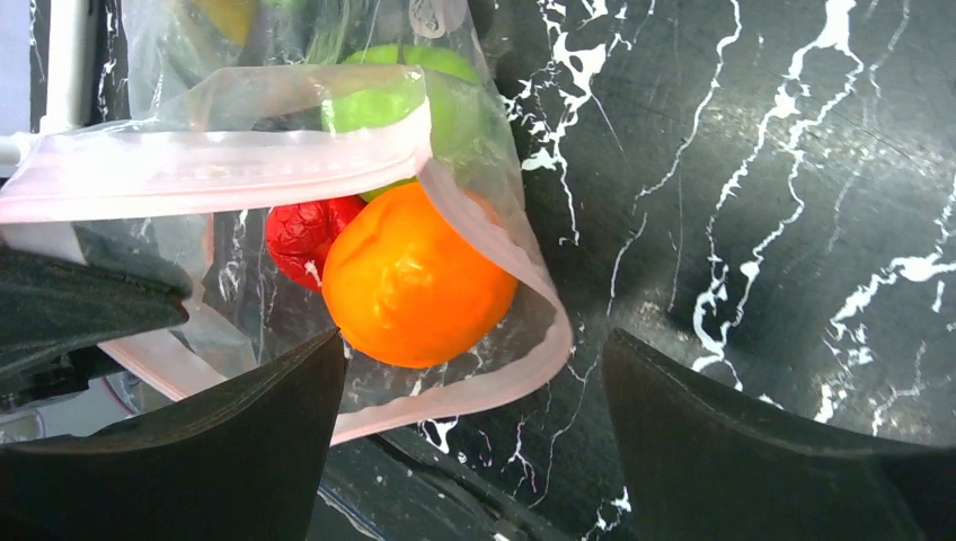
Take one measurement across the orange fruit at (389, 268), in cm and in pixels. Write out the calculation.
True size ≈ 6.7 cm
Endpoints: (347, 226), (468, 347)
Size in the image = √((468 - 347)² + (347 - 226)²) = 171 px
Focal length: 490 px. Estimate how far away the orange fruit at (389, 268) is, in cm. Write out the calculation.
Distance from the camera = focal length × true size / size in the image = 490 × 6.7 / 171 = 19.2 cm
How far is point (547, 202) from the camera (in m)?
0.256
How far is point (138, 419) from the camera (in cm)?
8.2
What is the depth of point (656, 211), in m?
0.230
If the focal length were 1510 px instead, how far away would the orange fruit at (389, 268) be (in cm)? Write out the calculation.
Distance from the camera = focal length × true size / size in the image = 1510 × 6.7 / 171 = 59.2 cm
